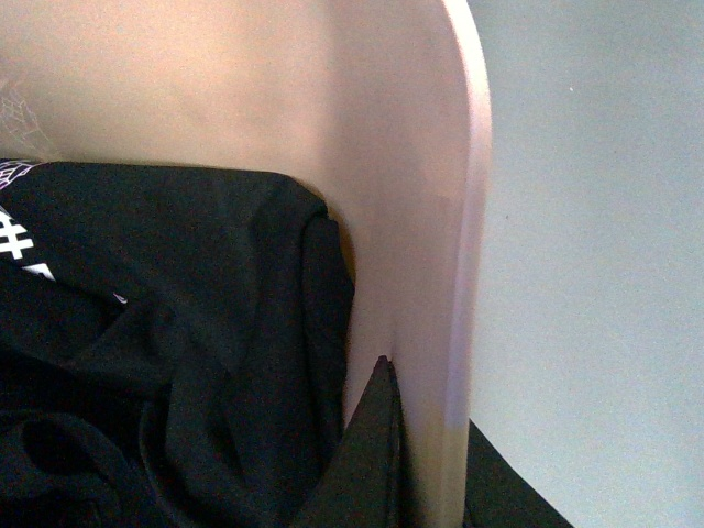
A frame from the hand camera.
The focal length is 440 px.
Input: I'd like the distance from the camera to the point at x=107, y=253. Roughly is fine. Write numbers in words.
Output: twenty centimetres
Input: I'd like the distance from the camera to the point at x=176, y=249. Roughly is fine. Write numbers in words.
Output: nineteen centimetres
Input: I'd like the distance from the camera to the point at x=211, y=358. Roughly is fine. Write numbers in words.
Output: nineteen centimetres
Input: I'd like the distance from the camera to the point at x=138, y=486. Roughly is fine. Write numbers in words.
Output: nineteen centimetres
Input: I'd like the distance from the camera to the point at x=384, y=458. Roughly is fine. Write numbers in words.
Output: seven centimetres
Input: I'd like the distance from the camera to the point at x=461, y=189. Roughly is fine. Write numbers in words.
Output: six centimetres
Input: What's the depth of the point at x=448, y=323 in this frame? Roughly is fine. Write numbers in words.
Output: seven centimetres
